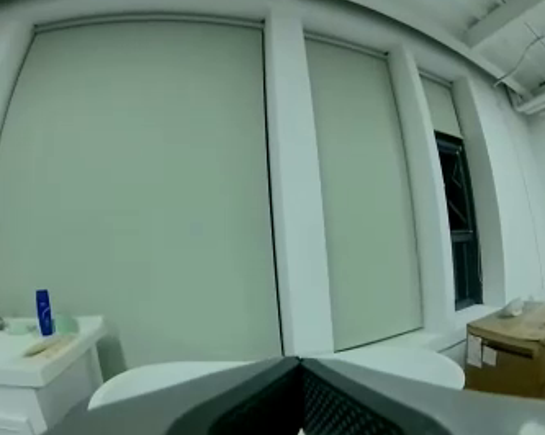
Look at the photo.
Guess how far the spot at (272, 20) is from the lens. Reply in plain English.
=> I'd say 1.3 m.
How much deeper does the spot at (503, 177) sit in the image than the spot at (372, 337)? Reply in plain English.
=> Roughly 0.3 m.
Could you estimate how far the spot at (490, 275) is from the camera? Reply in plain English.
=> That's 1.5 m.
